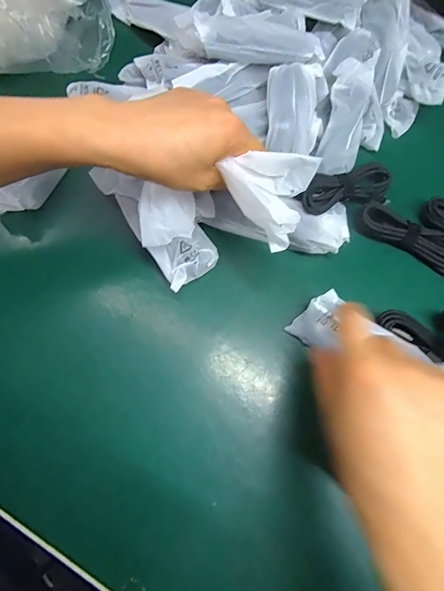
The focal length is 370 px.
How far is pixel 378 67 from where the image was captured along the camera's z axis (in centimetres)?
37.2

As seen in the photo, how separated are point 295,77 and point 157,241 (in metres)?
0.20

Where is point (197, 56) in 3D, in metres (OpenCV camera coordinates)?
(-0.025, -0.248, 0.362)

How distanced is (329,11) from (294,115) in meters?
0.14

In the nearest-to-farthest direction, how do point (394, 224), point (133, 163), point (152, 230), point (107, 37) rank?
point (133, 163) < point (152, 230) < point (394, 224) < point (107, 37)

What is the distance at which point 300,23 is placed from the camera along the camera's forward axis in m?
0.36

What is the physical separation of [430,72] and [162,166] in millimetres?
320

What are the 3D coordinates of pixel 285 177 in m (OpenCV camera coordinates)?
(0.049, -0.092, 0.275)

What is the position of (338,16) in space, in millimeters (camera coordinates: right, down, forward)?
(120, -288, 351)

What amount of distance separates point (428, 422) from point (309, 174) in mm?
179

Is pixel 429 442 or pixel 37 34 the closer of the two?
pixel 429 442

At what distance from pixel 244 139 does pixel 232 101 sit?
123mm

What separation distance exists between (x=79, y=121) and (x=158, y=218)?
0.300 feet

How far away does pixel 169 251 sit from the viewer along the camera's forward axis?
12.61 inches

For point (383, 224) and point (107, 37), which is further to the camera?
point (107, 37)

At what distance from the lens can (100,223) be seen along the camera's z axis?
0.37 m

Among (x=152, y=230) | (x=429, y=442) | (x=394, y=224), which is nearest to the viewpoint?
(x=429, y=442)

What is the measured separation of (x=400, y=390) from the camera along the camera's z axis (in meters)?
0.19

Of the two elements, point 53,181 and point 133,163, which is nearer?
point 133,163

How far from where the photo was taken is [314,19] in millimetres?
368

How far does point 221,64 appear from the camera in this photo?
0.34 m

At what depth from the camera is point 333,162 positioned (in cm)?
34.9

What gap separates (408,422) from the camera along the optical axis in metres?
0.18
